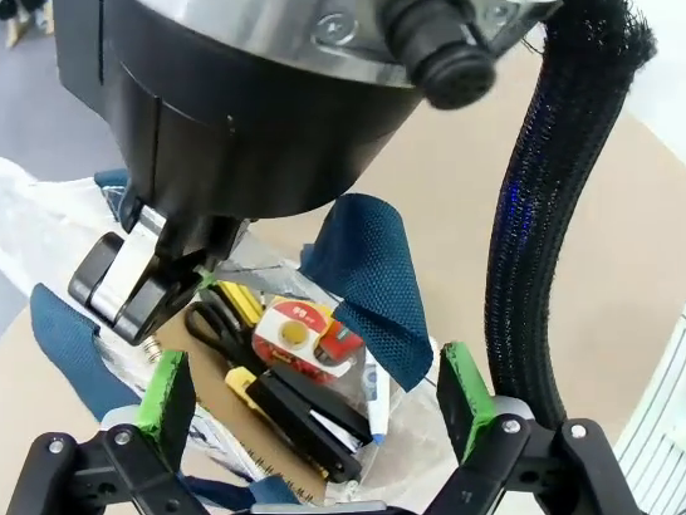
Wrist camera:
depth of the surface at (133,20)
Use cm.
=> around 5.9 centimetres
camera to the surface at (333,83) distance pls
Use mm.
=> around 63 millimetres
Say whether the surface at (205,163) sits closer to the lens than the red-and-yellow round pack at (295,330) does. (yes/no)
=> yes
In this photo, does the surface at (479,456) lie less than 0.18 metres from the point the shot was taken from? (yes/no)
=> yes
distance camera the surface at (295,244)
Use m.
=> around 0.474 metres
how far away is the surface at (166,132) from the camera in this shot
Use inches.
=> around 2.9 inches
